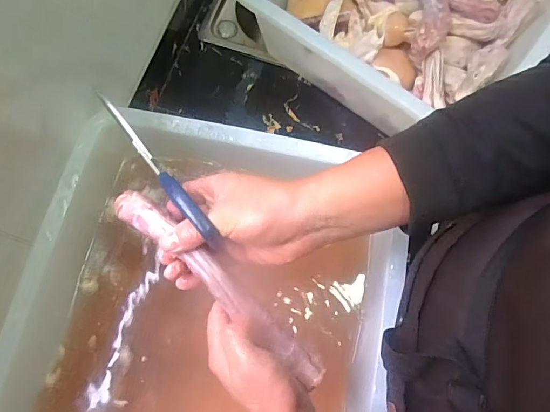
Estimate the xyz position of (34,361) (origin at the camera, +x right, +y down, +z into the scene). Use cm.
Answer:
(-26.2, 17.0, 45.9)

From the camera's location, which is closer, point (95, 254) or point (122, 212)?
point (122, 212)

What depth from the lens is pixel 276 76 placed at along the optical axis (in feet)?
2.216

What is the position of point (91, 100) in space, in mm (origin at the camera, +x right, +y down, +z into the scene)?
(-205, -118, 468)

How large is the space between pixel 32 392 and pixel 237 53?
0.546 meters

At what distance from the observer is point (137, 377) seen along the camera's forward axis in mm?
465

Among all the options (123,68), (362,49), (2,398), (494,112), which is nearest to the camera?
(494,112)

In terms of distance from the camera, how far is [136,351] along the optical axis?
0.476 metres

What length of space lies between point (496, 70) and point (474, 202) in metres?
0.327

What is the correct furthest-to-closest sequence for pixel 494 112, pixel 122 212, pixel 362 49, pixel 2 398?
pixel 362 49
pixel 2 398
pixel 122 212
pixel 494 112

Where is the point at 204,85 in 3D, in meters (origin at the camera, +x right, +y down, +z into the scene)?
(-0.113, -0.192, 0.671)

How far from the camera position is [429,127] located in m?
0.323

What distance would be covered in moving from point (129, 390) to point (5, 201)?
23.6 centimetres

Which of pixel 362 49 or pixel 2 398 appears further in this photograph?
pixel 362 49

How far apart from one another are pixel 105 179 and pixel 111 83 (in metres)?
0.116

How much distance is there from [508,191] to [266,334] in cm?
22.9

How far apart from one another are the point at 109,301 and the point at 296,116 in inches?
14.86

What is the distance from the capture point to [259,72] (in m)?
0.676

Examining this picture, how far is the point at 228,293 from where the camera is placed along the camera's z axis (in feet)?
1.171

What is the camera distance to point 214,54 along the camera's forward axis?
2.248 feet

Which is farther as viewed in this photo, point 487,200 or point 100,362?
point 100,362

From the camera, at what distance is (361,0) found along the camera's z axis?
625 mm

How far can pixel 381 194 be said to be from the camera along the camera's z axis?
31.5 centimetres
